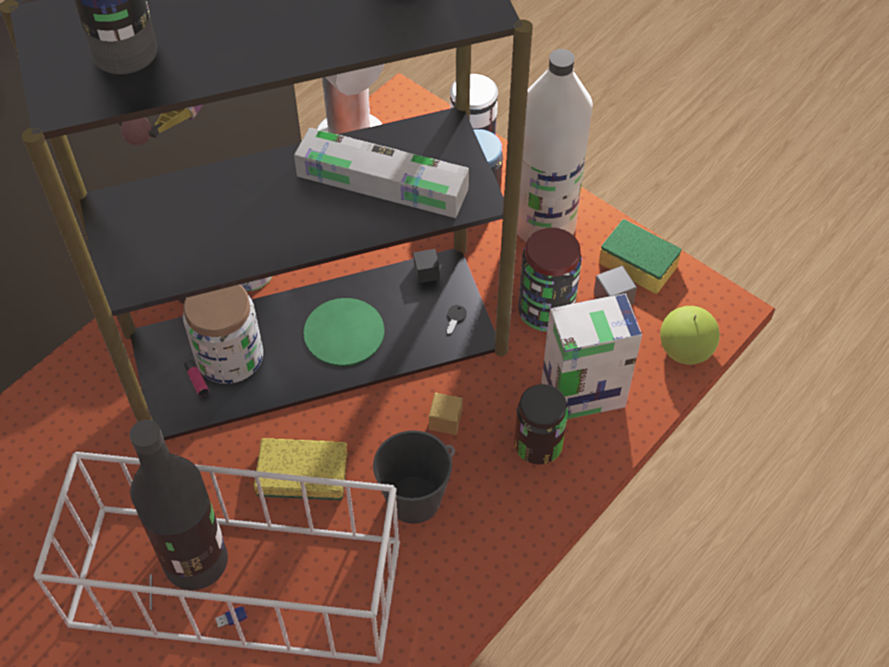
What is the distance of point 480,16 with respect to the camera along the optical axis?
1.186 metres

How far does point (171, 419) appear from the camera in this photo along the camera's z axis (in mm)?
1570

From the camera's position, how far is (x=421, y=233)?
138.7cm

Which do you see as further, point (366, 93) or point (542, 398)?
point (366, 93)

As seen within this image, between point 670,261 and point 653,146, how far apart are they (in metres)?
1.336

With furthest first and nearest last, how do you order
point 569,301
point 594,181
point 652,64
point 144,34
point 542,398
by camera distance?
point 652,64 → point 594,181 → point 569,301 → point 542,398 → point 144,34

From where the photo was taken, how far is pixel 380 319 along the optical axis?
5.415ft

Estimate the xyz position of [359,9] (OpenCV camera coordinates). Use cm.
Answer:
(-8.0, -30.7, 119.1)

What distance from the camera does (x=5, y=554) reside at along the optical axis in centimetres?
147.8

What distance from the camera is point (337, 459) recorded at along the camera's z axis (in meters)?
1.521

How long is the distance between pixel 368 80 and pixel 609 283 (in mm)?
419

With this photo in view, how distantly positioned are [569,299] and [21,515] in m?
0.722

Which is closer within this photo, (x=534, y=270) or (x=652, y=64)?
(x=534, y=270)

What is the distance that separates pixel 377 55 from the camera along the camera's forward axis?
3.795ft

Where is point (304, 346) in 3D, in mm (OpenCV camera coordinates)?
(-182, 16, 1632)

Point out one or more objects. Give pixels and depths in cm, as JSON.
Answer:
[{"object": "key", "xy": [456, 316], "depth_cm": 165.4}, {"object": "cup", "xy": [414, 473], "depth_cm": 152.6}]

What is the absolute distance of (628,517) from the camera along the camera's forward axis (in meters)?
2.415

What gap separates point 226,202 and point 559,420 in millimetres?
457
